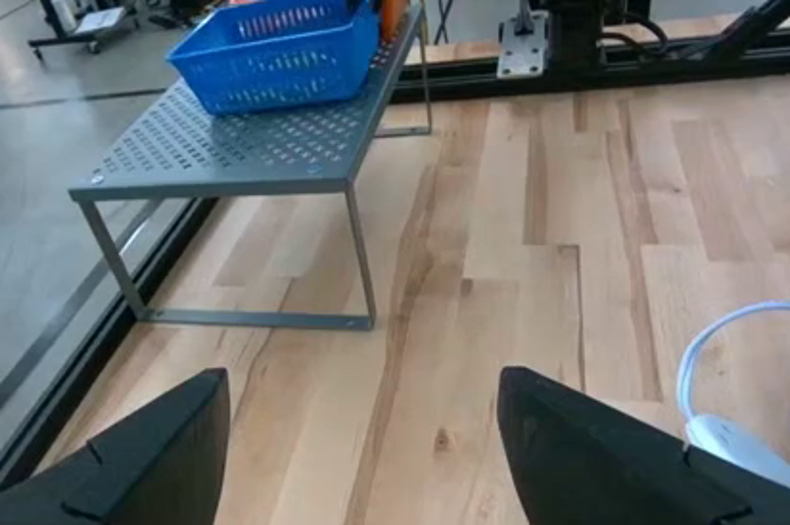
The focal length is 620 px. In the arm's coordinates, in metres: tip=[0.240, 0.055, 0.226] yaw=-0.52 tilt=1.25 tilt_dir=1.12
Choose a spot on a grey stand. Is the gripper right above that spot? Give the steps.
Grey stand: at (282, 152)
Spot straight below the gripper: below the picture
Gap right in the picture ≈ -0.054 m
Gap up in the picture ≈ 0.315 m
Picture right, in the arm's axes = (cos(yaw), sin(yaw)) = (cos(-0.52), sin(-0.52)) = (0.868, -0.497)
Picture up, in the arm's axes = (-sin(yaw), cos(yaw)) = (0.497, 0.868)
Move = gap right * picture right + gap up * picture up = -0.054 * (0.868, -0.497) + 0.315 * (0.497, 0.868) = (0.110, 0.300) m
Target = tip + move = (0.240, 0.055) + (0.110, 0.300) = (0.350, 0.355) m
Distance to move = sqrt(0.110^2 + 0.300^2) = 0.320 m
Lined up (within 0.02 m)? 0.320 >= 0.02, so no
